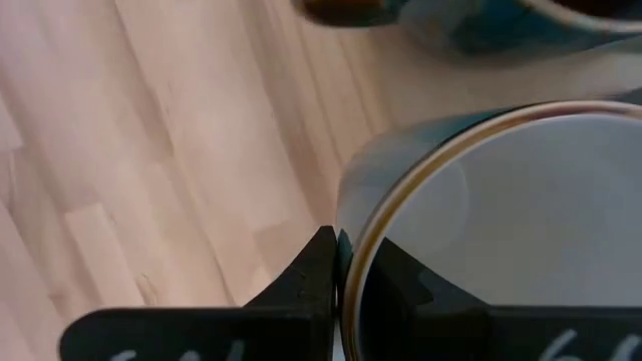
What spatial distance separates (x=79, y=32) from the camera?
1.045 feet

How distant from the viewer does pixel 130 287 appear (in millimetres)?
354

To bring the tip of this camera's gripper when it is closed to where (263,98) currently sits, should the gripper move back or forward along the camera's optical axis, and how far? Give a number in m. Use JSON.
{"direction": "forward", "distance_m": 0.227}

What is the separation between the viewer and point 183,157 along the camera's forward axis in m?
0.339

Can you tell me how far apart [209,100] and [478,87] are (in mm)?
285

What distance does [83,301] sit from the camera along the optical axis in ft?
1.159

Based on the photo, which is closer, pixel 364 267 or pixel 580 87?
pixel 364 267

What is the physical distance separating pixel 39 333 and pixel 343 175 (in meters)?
0.376

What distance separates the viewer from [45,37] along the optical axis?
1.041 feet

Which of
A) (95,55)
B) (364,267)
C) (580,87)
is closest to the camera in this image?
(364,267)

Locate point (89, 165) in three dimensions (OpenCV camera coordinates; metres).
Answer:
(-0.238, -0.017, 0.335)

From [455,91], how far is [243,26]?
0.231 metres

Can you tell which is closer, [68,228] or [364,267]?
[364,267]

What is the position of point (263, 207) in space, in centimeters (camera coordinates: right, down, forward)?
(-6.0, 2.6, 35.1)

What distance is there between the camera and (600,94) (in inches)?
13.90

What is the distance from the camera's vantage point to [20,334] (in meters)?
0.354

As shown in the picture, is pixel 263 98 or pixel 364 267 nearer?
pixel 364 267

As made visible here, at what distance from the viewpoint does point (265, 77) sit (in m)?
0.334

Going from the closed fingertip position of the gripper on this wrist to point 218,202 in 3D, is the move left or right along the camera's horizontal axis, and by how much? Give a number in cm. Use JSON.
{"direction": "left", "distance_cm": 11.8}

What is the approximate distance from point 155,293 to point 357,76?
1.051ft

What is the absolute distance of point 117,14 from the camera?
318mm

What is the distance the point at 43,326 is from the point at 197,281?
0.175 metres

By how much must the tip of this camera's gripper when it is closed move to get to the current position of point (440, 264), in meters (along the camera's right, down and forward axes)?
(0.038, 0.014, 0.020)

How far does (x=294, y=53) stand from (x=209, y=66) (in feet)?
0.287

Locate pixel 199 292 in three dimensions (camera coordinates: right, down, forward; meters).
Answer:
(-0.133, 0.122, 0.359)

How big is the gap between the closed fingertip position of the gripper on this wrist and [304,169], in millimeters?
243

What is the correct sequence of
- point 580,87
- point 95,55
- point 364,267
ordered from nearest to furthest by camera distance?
point 364,267, point 95,55, point 580,87
